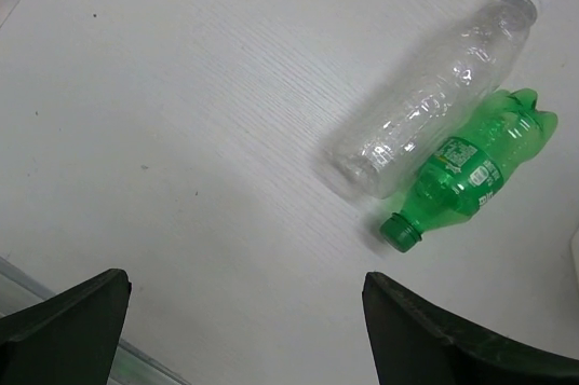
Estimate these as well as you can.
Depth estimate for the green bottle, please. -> 12.9 inches
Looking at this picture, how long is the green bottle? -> 6.3 inches
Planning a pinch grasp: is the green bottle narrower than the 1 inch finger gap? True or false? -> False
